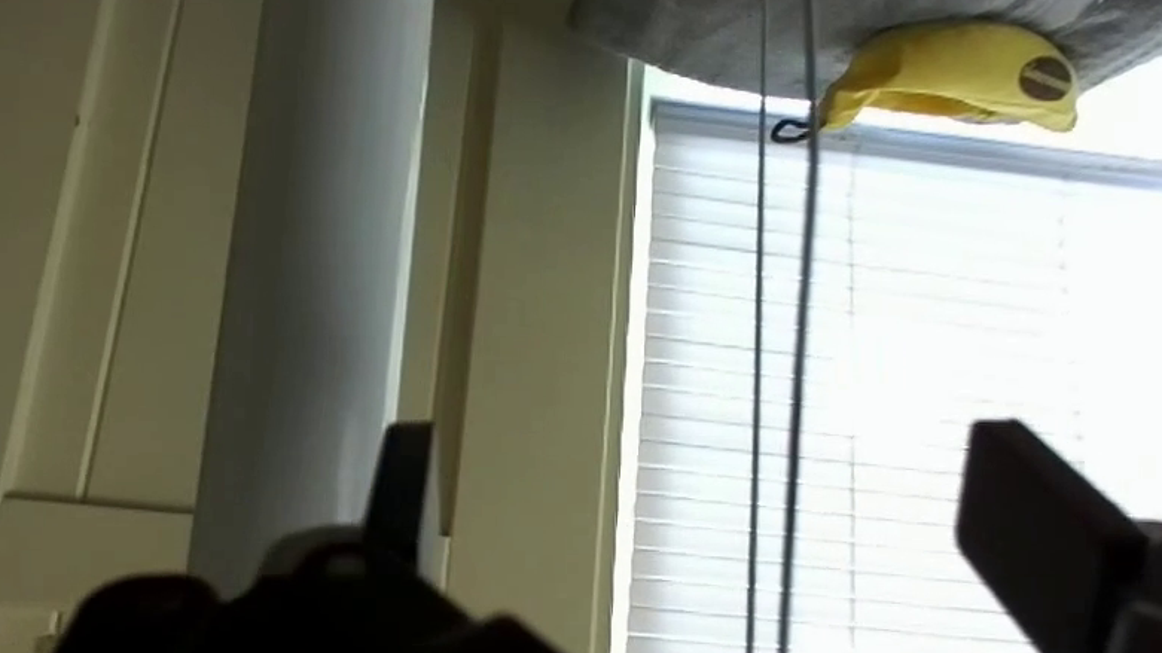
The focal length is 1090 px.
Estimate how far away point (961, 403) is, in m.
0.88
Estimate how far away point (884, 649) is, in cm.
82.5
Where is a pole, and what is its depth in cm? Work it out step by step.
Pixel: (326, 185)
Endpoints: (241, 178), (410, 201)
Size in the image = √((410 - 241)² + (201 - 178)²) = 171 px
True size ≈ 3.5 cm
Depth = focal length × true size / size in the image = 1090 × 3.5 / 171 = 22.3 cm
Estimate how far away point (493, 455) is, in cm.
80.8
